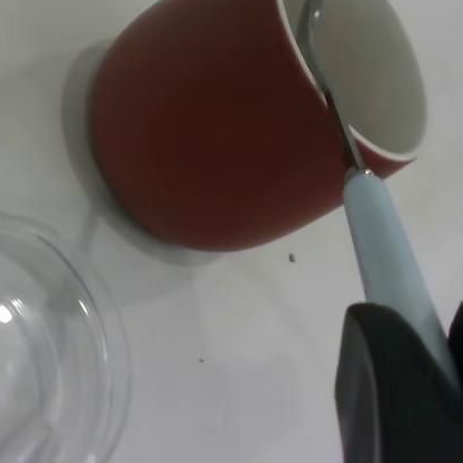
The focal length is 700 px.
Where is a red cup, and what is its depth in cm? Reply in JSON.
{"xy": [215, 136], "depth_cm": 20.1}
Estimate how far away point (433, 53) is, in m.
0.497
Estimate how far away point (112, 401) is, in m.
0.216
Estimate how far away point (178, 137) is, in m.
0.208
